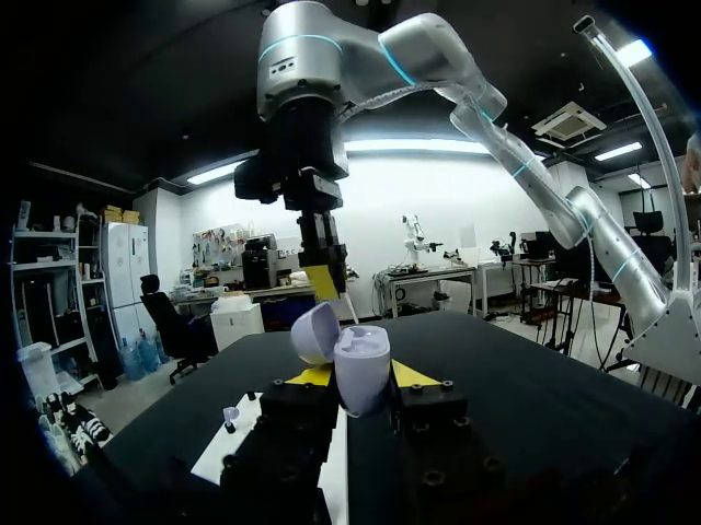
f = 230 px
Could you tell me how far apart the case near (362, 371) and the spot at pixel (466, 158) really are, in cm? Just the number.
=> 392.3
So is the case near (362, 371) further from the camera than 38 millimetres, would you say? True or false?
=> true
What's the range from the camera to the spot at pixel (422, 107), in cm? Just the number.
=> 250.4
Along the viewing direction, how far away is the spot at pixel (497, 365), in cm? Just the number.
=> 30.9
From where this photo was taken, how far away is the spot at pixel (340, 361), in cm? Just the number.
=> 9.3
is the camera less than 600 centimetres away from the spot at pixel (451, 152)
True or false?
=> true
